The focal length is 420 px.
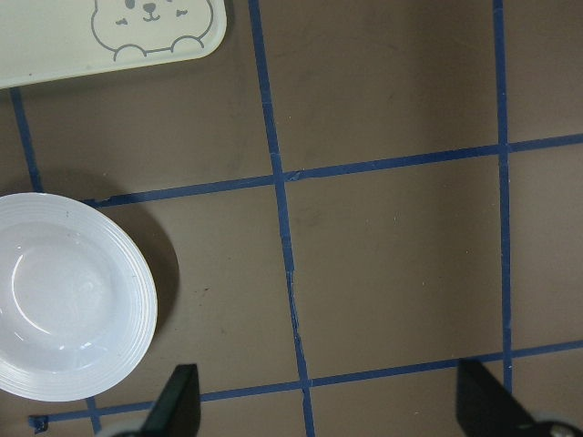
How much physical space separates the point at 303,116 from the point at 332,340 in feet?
0.81

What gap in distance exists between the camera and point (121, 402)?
0.48m

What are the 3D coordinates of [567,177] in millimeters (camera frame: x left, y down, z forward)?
(-292, -43, 450)

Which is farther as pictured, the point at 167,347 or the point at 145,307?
the point at 167,347

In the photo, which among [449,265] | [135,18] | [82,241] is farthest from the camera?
[449,265]

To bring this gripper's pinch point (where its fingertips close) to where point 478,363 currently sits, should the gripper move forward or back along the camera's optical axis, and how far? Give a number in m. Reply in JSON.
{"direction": "back", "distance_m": 0.019}

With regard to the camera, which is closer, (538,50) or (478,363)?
(478,363)

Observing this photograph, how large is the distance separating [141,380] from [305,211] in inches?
10.50

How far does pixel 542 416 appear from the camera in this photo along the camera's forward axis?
0.51 m

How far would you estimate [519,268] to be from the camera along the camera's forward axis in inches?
18.44

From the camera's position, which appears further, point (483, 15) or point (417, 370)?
point (417, 370)

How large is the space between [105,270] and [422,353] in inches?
14.19

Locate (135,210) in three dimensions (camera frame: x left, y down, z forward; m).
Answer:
(0.164, -0.008, 0.440)

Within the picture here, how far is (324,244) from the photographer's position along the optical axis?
455 millimetres

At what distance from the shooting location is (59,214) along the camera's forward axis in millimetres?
407

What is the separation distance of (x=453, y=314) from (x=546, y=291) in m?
0.11

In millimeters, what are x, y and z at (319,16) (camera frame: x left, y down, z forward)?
(-25, -195, 409)

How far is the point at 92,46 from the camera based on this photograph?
0.41 metres

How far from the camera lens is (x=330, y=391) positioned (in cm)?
49.0

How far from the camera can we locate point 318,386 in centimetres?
48.8

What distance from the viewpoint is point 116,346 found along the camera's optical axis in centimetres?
44.8

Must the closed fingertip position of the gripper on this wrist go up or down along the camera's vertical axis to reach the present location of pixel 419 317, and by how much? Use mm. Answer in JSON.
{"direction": "down", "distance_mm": 53}

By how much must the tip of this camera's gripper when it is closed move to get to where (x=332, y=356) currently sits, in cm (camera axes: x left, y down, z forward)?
(-3.2, 9.9, 32.1)

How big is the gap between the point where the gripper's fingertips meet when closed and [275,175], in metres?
0.30

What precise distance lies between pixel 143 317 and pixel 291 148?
0.756 ft

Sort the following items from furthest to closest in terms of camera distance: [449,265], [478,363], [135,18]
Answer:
1. [449,265]
2. [135,18]
3. [478,363]

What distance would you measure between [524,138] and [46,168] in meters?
0.49
